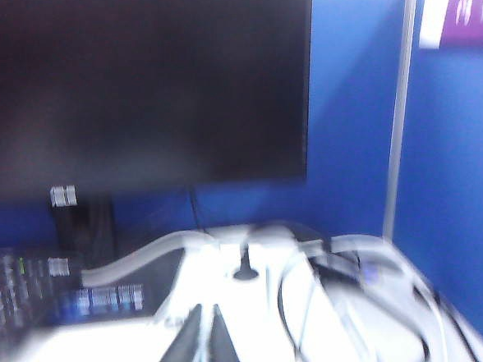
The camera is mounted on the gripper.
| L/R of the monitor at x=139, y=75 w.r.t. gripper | Left |
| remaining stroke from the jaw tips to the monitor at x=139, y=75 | 349 millimetres |
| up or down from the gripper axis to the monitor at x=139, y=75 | Down |
